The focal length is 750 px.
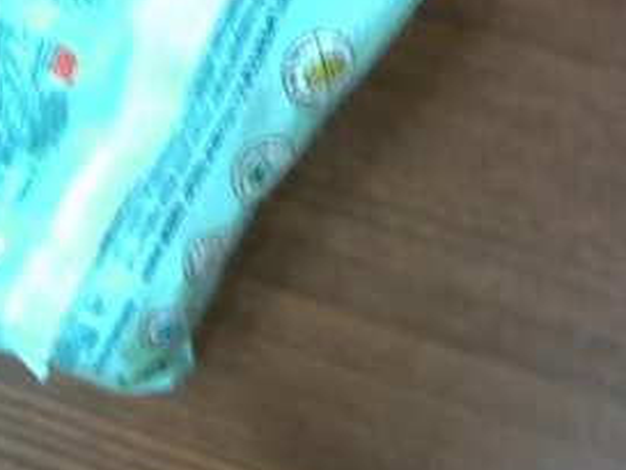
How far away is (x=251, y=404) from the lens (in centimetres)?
18.0

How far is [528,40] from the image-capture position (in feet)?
0.51

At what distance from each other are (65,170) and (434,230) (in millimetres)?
79

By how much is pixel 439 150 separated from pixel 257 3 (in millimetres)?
58

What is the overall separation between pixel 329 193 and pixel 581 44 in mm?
56

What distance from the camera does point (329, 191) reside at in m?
0.17

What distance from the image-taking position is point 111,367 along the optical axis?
14.5cm

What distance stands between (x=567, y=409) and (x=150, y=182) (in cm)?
10.7

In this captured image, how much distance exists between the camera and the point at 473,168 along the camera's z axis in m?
0.16

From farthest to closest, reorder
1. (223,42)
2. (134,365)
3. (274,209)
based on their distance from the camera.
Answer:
(274,209) > (134,365) > (223,42)

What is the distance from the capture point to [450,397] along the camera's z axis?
0.18 m

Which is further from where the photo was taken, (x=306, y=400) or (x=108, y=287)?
(x=306, y=400)

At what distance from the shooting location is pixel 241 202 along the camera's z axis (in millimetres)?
133

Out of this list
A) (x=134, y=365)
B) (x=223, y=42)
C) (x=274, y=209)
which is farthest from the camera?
(x=274, y=209)

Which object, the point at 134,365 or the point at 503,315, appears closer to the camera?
the point at 134,365

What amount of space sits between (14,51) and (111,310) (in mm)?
52

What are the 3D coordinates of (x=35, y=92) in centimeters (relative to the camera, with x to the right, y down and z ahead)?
(-5.1, -2.6, 13.1)

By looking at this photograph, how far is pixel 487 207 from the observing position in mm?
166

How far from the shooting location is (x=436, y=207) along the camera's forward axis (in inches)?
6.54

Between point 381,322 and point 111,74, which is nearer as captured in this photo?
point 111,74

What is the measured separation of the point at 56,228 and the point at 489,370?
0.329 feet

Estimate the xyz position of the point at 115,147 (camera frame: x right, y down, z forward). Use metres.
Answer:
(-0.036, -0.016, 0.132)

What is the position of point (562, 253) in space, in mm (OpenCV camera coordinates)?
(51, 4, 168)
